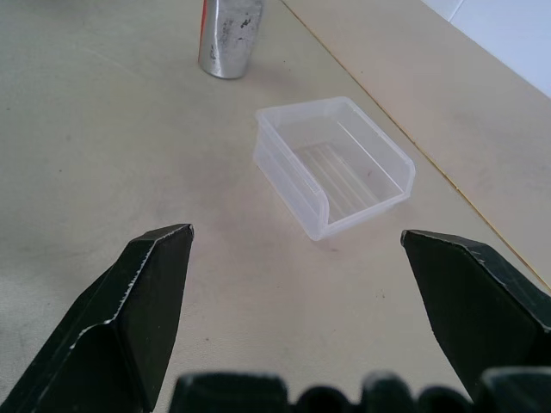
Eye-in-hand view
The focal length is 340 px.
From the camera, how far is the spot at (x=109, y=225)? Reply in plain English.
The z-distance from the camera to the spot at (x=109, y=225) is 22.1 cm.

From the camera, how far is the spot at (x=501, y=243)? Reply in plain English.
The z-distance from the camera to the spot at (x=501, y=243) is 32.2 cm.

From the camera, how far is the spot at (x=168, y=129)? Reply in plain English.
The z-distance from the camera to the spot at (x=168, y=129) is 29.2 cm.

From the camera, how far is the spot at (x=223, y=331)? Reply in plain English.
The z-distance from the camera to the spot at (x=223, y=331) is 19.8 cm.

From the camera, how far is the spot at (x=485, y=328)? Reply in plain English.
The z-distance from the camera to the spot at (x=485, y=328) is 6.8 cm.

From the camera, how far is the spot at (x=13, y=194)? Reply in plain English.
The z-distance from the camera to the spot at (x=13, y=194) is 21.6 cm.

